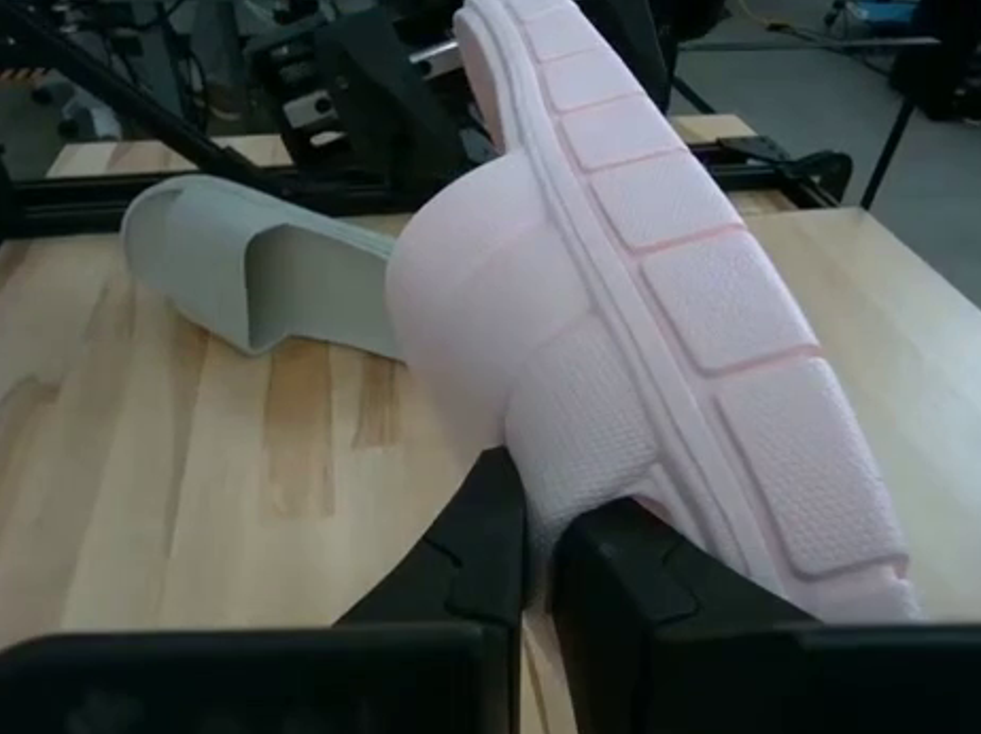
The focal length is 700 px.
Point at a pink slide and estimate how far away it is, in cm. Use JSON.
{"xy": [604, 331], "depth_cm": 9.6}
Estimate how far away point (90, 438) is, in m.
0.422
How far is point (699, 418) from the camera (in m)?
0.087
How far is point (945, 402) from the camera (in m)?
0.406
